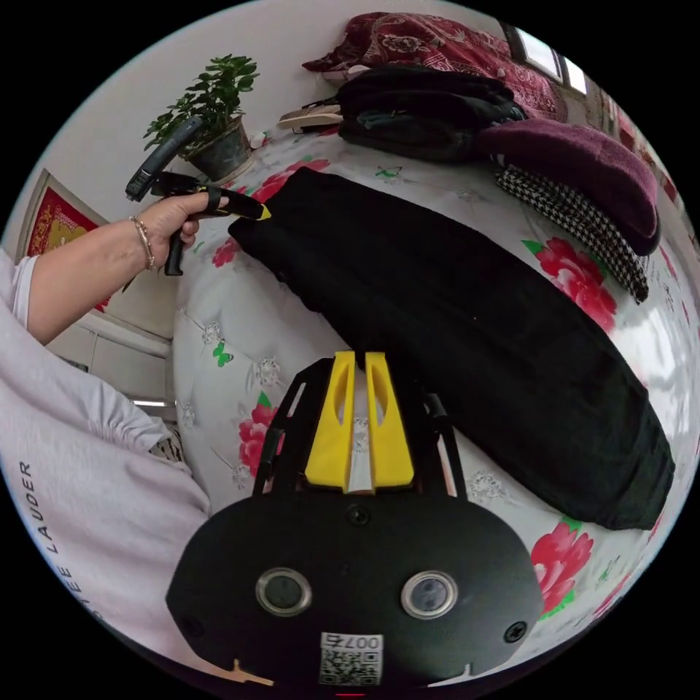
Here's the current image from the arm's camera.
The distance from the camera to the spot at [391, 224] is 23.7 centimetres.
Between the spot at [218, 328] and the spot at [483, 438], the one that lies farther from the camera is the spot at [218, 328].
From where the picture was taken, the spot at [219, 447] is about 22.0 centimetres away.
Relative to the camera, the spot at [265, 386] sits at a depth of 22.6 centimetres.
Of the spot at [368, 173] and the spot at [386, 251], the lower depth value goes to the spot at [386, 251].
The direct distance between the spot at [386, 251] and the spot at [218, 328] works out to 26.3 centimetres.
